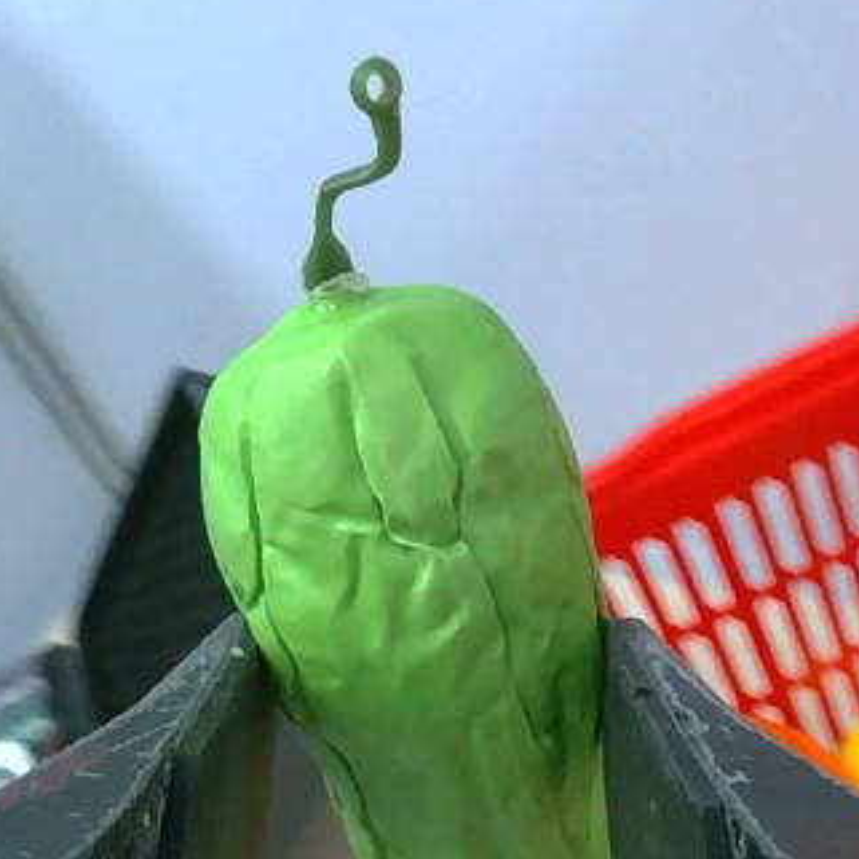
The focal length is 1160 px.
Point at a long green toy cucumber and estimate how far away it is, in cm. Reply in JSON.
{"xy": [394, 488], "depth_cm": 11.9}
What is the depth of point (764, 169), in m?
0.527
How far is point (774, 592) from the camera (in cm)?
44.4
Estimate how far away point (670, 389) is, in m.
0.649
